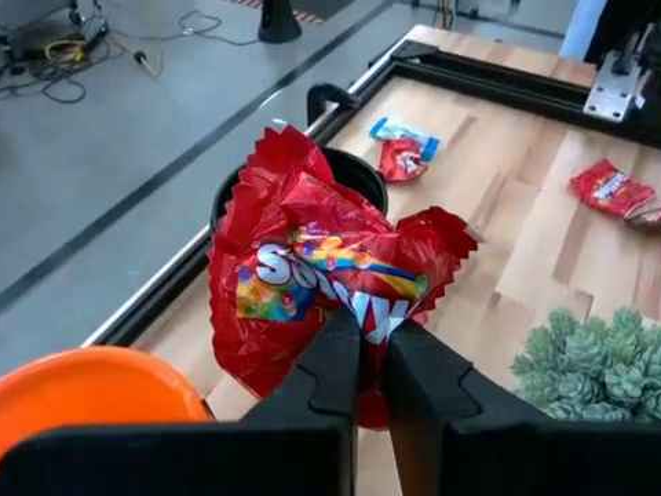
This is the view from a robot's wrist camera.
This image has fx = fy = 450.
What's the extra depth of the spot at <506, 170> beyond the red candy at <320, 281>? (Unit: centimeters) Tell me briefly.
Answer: Around 46 centimeters, I think.
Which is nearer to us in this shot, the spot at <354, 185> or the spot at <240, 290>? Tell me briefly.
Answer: The spot at <240, 290>, by the look of it.
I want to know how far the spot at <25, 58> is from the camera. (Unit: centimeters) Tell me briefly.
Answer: The camera is 251 centimeters from the spot at <25, 58>.
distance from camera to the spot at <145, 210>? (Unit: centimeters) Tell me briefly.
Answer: 174 centimeters from the camera.
